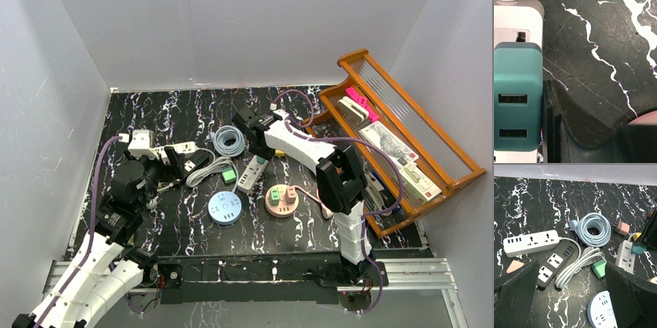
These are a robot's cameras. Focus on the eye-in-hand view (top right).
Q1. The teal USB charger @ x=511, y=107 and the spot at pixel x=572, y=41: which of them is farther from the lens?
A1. spot at pixel x=572, y=41

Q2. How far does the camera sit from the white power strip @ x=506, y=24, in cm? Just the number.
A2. 16.9

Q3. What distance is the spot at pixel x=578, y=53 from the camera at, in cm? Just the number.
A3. 21.4

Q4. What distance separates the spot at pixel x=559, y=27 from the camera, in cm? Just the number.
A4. 20.5

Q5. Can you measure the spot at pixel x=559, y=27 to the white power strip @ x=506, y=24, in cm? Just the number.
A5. 4.7

